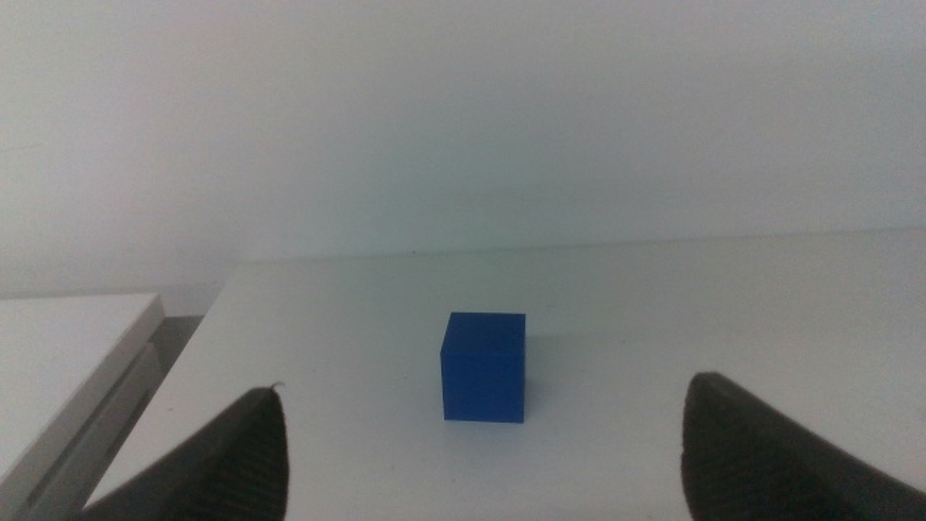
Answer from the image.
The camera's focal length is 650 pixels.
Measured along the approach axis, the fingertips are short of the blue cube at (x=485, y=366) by 24.6 centimetres.
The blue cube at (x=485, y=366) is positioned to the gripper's right.
